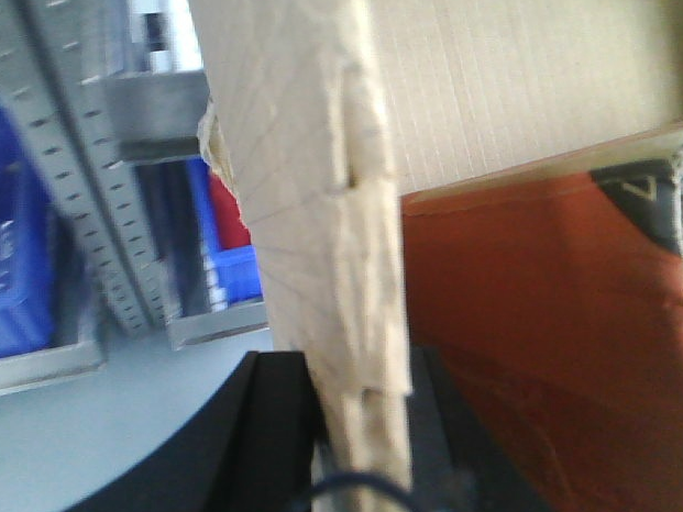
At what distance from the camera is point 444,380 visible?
92mm

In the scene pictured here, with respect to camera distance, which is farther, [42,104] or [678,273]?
[42,104]

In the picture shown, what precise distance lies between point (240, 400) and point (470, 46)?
0.829 feet

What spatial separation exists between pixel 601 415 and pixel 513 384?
0.033m

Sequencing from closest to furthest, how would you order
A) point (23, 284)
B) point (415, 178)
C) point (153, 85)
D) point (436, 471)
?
point (436, 471) < point (415, 178) < point (153, 85) < point (23, 284)

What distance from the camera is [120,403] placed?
3.246ft

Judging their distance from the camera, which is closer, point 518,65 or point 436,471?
point 436,471

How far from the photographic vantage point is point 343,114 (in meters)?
0.072

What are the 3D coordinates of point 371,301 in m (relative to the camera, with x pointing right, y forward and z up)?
(0.004, 0.076, -0.006)

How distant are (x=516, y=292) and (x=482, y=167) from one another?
155 millimetres

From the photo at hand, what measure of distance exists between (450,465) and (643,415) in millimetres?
78

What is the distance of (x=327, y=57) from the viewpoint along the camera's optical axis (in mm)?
71

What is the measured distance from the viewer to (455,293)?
0.591 ft

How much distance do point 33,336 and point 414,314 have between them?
2.647 ft

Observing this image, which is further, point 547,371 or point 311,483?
point 547,371

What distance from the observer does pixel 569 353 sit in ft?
0.463

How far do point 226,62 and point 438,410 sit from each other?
11.2 centimetres

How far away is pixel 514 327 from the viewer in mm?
159

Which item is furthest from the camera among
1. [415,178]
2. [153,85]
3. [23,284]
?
[23,284]

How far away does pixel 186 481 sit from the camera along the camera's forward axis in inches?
2.72

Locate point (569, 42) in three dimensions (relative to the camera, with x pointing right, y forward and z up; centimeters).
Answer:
(12.6, 29.9, 11.8)

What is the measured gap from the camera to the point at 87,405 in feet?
3.221

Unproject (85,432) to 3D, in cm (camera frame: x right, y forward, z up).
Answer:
(-47.0, 101.0, -32.3)
